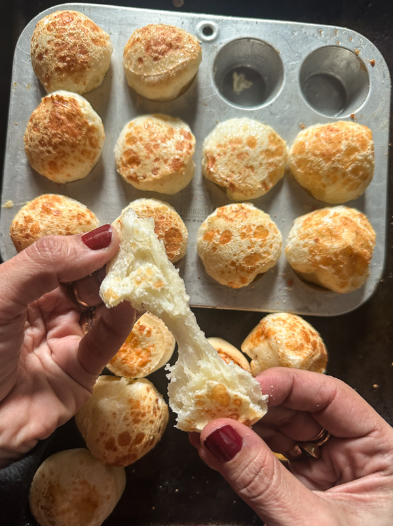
(1) Check whether the gold ring located at x=308, y=447 lies at a greater depth than the torn cheese bread. Answer yes or no.
Solution: yes
(2) I'd like the distance from the camera to the point at x=45, y=145. I need it in millimetres.
Solution: approximately 237 mm
(3) what is distance of the point at x=171, y=165 to the camera
I need it in millimetres.
Solution: approximately 239 mm
(4) Find the depth of the point at x=99, y=87. I need it in millimetres.
Solution: approximately 254 mm
(5) What's the depth of the point at x=296, y=185 in this frame? I need it in millimetres.
Solution: approximately 259 mm
(6) Please give distance of the torn cheese bread located at x=171, y=305 from the gold ring located at x=308, y=447. I need it in millimetres.
Solution: approximately 98 mm
